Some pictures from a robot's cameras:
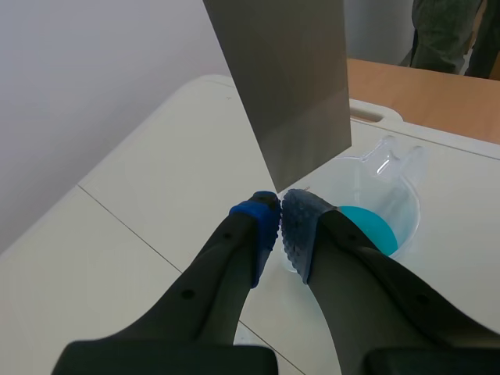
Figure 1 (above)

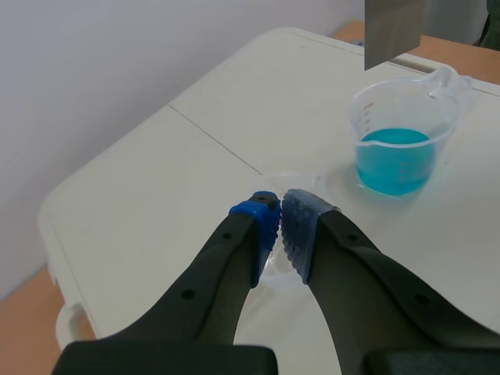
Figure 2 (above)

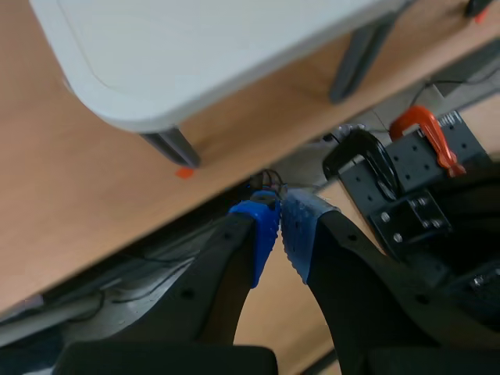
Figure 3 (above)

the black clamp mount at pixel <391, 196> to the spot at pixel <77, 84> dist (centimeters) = 37
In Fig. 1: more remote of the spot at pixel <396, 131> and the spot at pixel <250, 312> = spot at pixel <396, 131>
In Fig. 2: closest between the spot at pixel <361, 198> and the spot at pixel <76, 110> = spot at pixel <361, 198>
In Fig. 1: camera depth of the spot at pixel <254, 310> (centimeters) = 28
